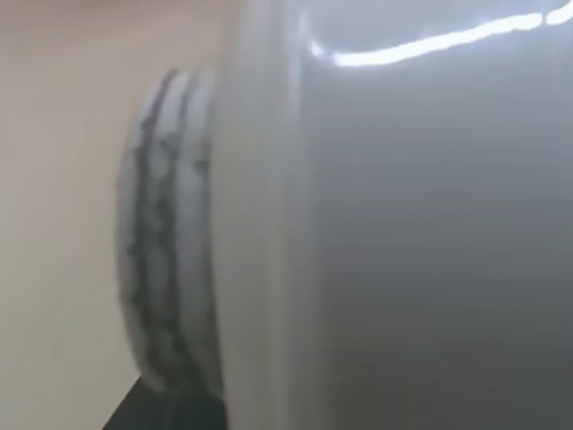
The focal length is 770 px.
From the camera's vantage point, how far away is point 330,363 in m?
0.053

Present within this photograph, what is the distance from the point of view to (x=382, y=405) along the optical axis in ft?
0.176

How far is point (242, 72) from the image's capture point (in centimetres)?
5.8

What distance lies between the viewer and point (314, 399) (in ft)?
0.176

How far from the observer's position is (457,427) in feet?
0.177

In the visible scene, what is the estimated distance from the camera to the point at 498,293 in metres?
0.053

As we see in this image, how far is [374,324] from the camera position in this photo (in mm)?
52

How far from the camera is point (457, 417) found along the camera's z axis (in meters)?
0.054

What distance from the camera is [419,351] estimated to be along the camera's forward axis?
53 millimetres
